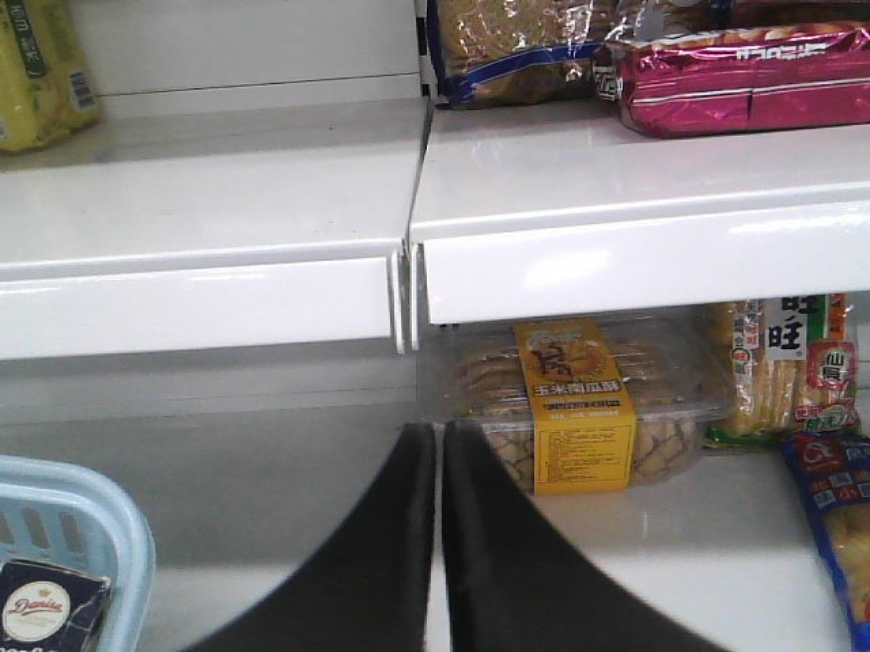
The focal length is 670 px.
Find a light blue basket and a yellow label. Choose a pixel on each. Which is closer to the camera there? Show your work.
Light blue basket: pixel (64, 515), depth: about 31.7 cm
Yellow label: pixel (578, 394), depth: about 50.3 cm
Depths: 31.7 < 50.3
Answer: light blue basket
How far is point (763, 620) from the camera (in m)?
0.43
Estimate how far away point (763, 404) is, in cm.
55.8
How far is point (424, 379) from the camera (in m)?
0.56
